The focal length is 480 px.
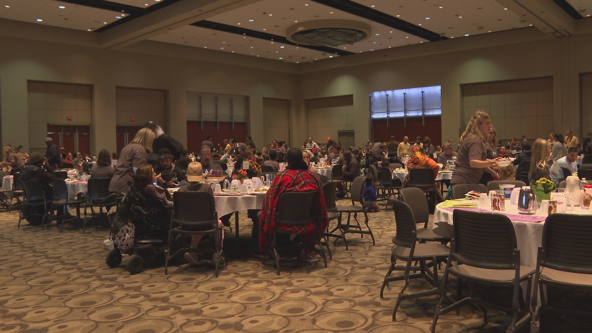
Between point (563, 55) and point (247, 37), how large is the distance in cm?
1206

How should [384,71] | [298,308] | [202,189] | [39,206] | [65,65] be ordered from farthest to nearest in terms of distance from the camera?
[384,71], [65,65], [39,206], [202,189], [298,308]

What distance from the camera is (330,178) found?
38.4 feet

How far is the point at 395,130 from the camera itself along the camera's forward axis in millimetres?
23391

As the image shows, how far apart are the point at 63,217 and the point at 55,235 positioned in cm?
47

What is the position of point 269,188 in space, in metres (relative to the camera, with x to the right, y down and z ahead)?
(-0.31, 0.26, 5.58)

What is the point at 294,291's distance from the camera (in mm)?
4395

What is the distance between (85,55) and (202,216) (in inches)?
619

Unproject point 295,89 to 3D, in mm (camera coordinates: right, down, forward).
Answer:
(-25, -4190, 25875)

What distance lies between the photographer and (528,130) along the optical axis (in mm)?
19531

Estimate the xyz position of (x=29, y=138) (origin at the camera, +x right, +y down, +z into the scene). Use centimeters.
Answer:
(-981, -102, 1748)

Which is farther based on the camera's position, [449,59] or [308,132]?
[308,132]

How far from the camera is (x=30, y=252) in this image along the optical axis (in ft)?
21.0

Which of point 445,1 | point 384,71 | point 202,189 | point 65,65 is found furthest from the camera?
point 384,71

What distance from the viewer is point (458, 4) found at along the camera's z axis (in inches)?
581

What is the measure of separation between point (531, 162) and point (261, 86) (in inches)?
763

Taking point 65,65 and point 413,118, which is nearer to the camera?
point 65,65

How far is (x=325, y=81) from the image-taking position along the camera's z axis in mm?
24672

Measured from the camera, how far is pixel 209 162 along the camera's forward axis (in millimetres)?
8406

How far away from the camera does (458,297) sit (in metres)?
3.81

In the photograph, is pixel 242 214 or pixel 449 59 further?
pixel 449 59

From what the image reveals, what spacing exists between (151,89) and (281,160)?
9.53 metres

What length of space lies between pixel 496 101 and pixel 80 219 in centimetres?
1744
